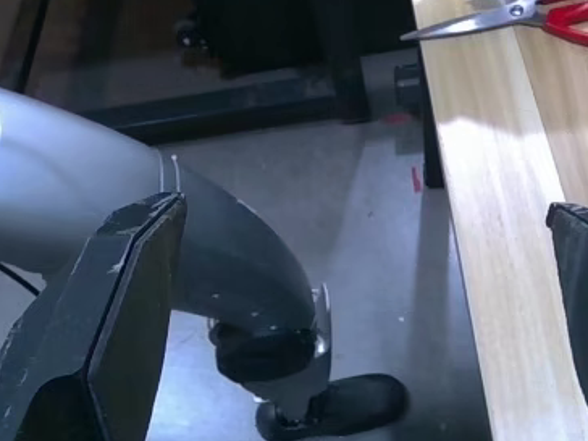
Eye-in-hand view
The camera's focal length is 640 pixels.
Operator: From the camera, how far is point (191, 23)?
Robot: 1098 mm
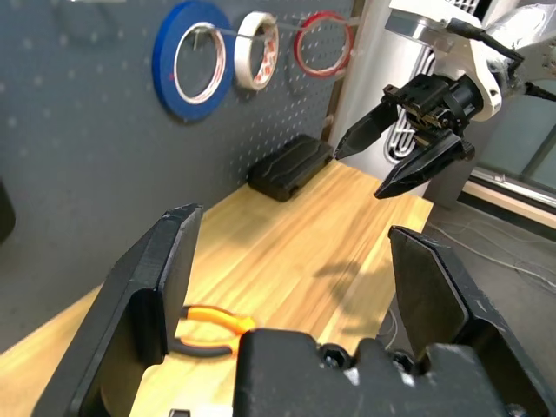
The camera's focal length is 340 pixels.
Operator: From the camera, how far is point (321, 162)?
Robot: 669 mm
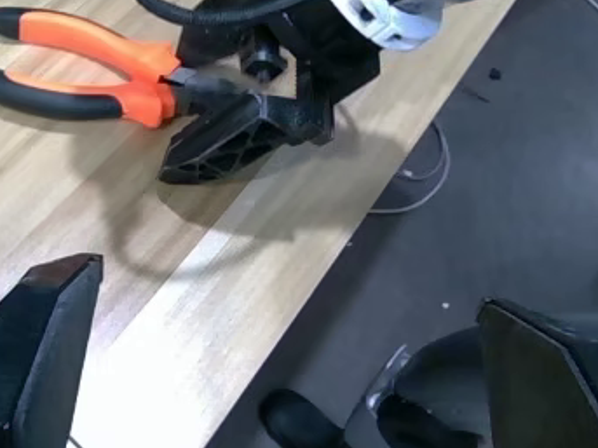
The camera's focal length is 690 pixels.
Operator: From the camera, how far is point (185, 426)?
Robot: 259 mm
